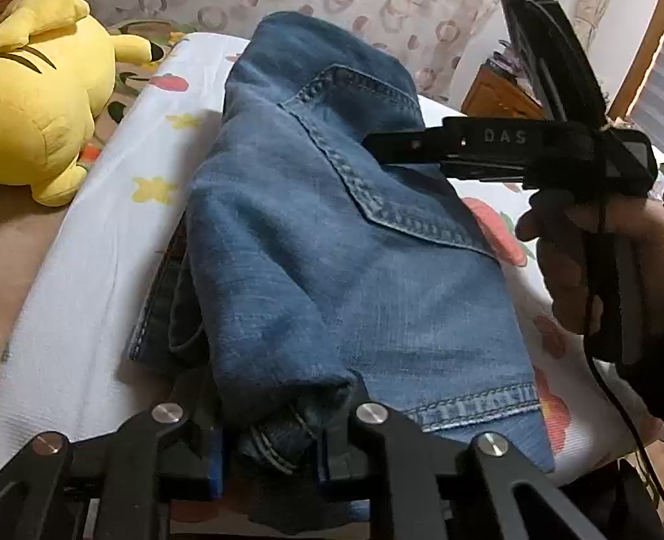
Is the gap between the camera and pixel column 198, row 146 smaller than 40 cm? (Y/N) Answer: Y
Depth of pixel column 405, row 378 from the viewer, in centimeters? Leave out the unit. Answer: 12.7
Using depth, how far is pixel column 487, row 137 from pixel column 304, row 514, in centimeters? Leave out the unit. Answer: 17.2
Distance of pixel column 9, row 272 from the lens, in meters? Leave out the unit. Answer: 0.338
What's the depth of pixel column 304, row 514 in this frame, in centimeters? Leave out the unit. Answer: 8.9
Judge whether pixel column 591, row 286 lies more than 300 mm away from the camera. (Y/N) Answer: N
